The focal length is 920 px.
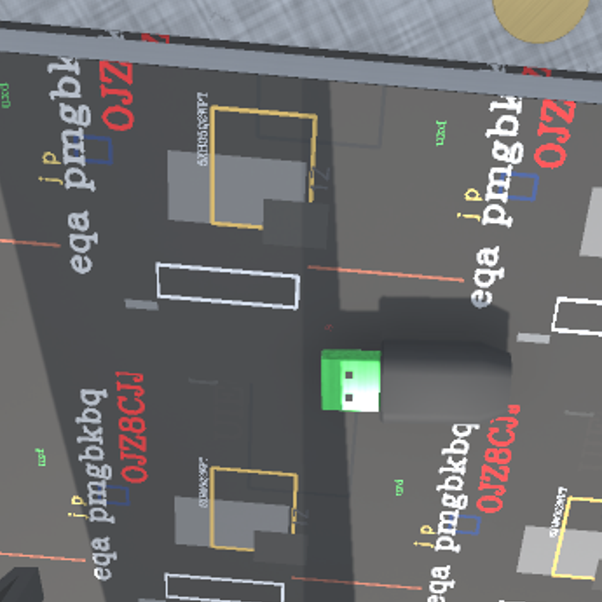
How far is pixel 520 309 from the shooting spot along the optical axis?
183 millimetres

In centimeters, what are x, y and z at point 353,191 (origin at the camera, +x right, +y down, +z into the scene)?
(1.0, -2.1, 17.7)

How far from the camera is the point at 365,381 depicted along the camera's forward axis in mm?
185

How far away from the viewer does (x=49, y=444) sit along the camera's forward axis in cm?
20.8

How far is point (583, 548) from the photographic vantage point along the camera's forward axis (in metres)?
0.207

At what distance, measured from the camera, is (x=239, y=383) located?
197 mm

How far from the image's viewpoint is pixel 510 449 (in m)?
0.197

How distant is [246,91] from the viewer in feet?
0.561

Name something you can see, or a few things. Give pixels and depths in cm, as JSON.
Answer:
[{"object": "plug", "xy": [419, 381], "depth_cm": 18.1}, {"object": "book", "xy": [297, 220], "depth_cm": 18.0}]

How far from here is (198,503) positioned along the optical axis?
0.211 m
